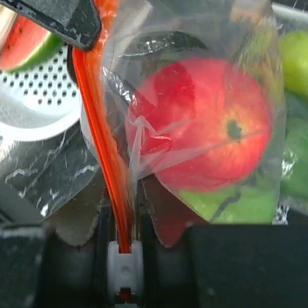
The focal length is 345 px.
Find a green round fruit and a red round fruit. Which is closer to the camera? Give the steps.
Green round fruit: pixel (307, 63), depth ≈ 35.5 cm
Red round fruit: pixel (204, 118), depth ≈ 16.3 cm
Compare the depths: 16.3 < 35.5
Closer: red round fruit
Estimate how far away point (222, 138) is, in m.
0.17
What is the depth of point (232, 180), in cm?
17.4
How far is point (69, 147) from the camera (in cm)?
42.9
